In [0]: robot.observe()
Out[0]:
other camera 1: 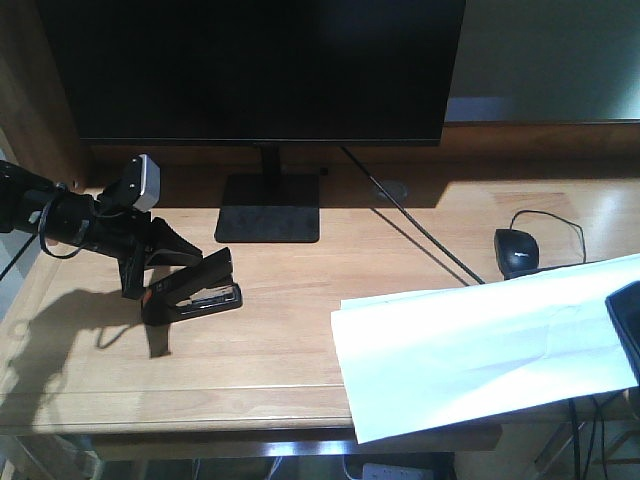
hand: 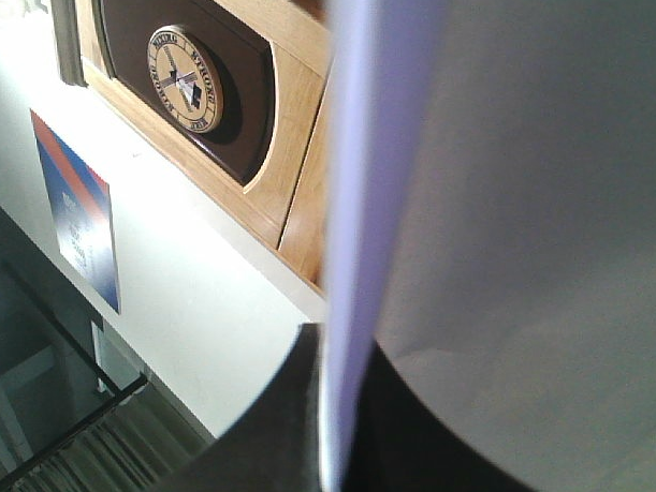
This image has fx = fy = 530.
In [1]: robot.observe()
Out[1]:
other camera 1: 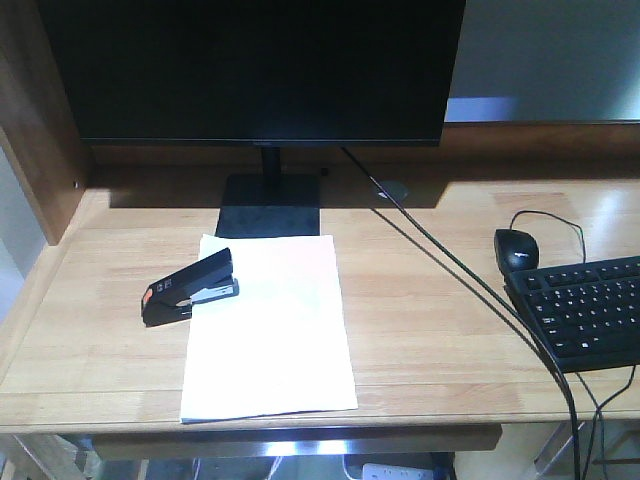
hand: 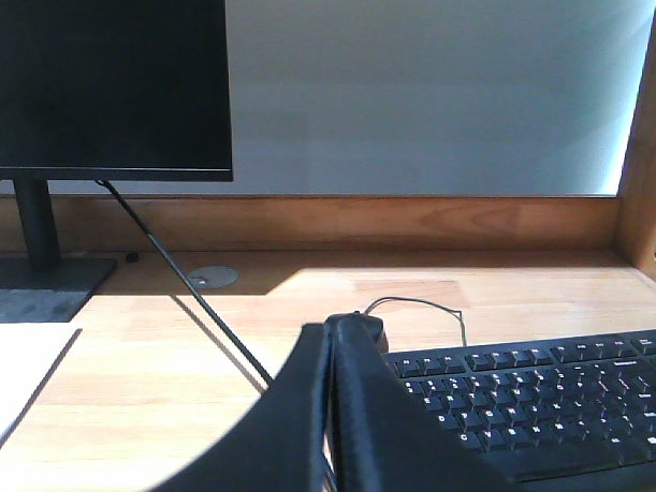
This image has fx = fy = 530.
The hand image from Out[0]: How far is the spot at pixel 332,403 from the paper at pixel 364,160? ~0.087 m
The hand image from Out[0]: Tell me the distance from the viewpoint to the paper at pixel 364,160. ~0.171 m
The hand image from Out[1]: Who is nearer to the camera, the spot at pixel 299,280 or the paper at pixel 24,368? the paper at pixel 24,368
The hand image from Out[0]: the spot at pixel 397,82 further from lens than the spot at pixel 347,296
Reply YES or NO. YES
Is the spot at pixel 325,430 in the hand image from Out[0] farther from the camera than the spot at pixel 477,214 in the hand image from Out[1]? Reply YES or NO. NO
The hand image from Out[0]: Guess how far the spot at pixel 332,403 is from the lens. ~0.108 m
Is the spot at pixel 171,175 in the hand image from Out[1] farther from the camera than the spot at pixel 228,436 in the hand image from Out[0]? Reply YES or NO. YES
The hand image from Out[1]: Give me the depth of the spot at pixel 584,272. ~0.702 m
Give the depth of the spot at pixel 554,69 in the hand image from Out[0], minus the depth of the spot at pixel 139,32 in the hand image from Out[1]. -0.215 m
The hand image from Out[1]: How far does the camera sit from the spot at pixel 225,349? ~0.538 m
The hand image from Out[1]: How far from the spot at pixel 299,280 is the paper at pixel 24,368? ~0.308 m
